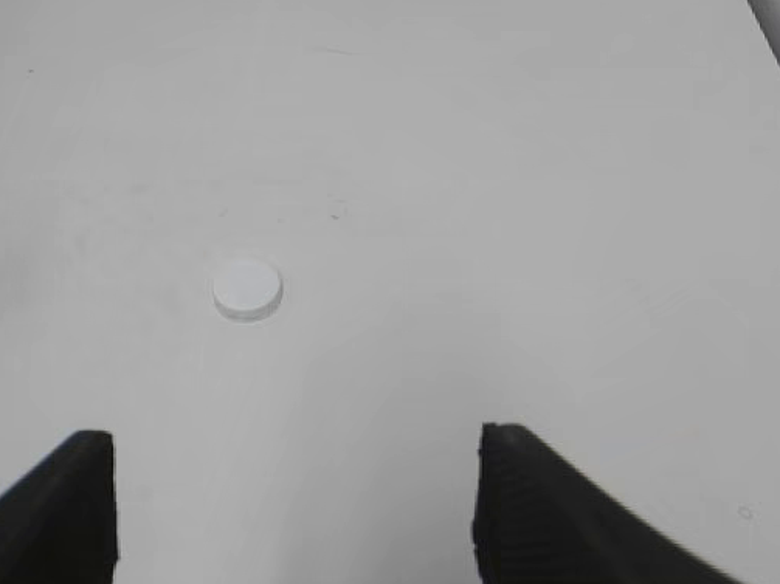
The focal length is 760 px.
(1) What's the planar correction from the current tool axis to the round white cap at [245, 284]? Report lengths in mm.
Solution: 25 to the left; 85 down
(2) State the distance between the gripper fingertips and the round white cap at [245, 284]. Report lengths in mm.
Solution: 319
